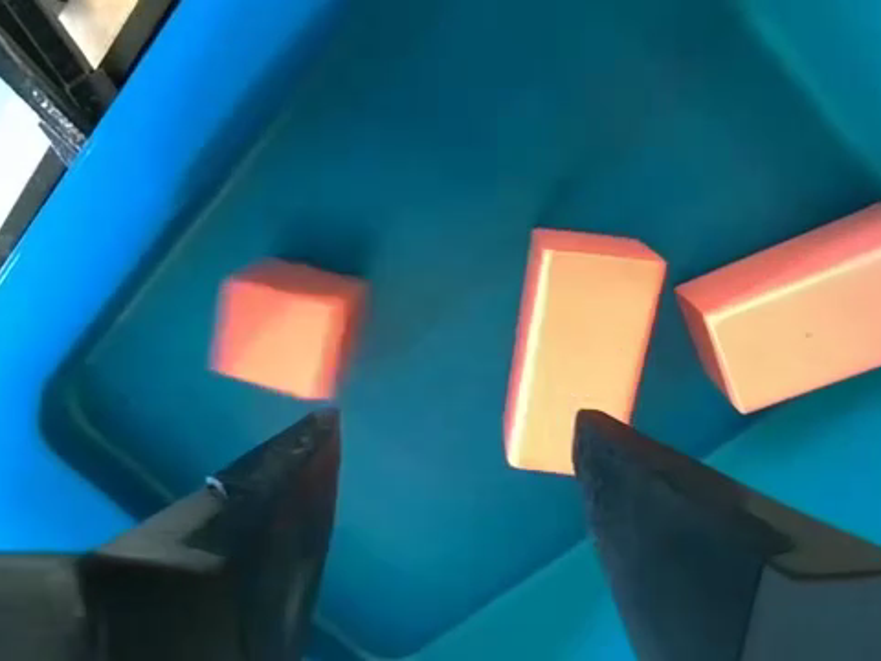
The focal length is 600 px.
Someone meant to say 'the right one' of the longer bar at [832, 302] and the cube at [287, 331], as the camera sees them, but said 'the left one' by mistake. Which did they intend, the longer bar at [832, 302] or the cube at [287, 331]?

The longer bar

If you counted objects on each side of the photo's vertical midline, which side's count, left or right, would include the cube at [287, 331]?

Left

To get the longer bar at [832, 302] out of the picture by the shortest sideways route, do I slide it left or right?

Right

